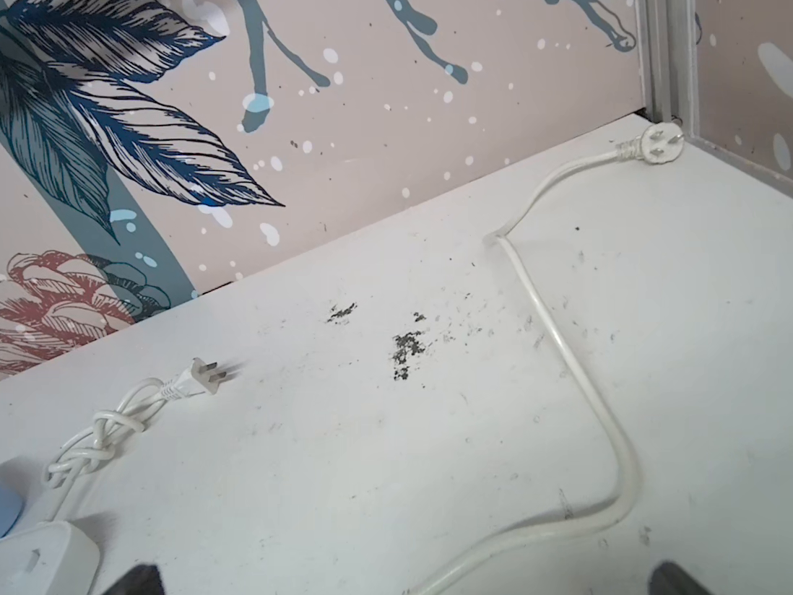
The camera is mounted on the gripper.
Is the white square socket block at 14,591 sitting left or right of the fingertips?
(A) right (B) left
B
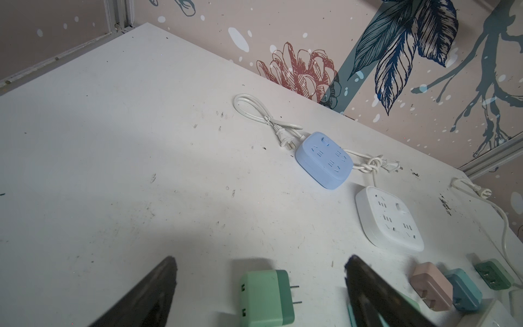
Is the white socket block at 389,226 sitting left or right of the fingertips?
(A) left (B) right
B
